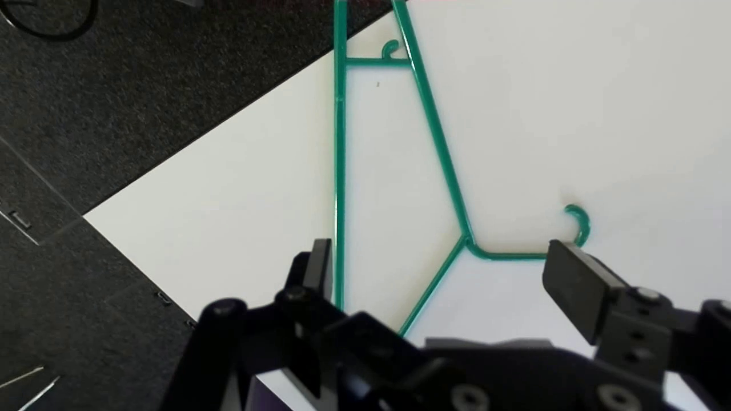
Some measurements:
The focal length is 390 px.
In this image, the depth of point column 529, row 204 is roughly 0.348 m.
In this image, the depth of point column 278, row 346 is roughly 0.111 m.
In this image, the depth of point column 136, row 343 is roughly 1.432 m.
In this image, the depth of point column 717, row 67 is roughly 0.296 m.
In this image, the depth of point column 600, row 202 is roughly 0.348 m.
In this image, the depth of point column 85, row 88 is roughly 1.021 m.
